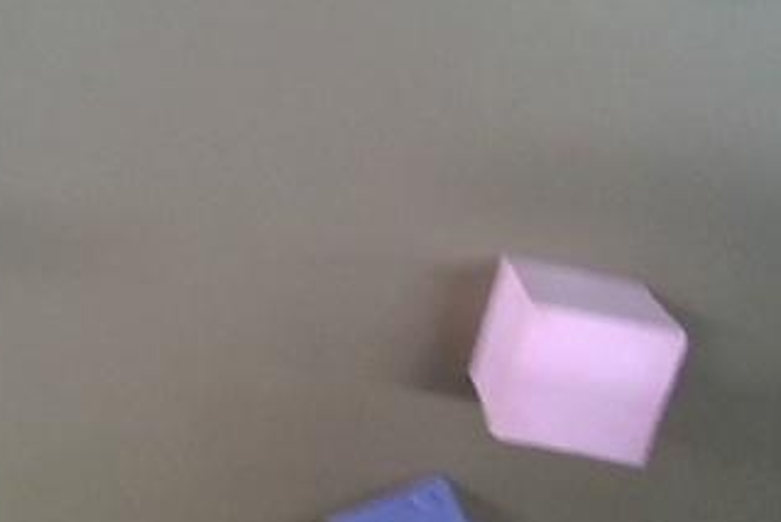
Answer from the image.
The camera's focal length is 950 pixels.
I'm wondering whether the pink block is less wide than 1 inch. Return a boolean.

False

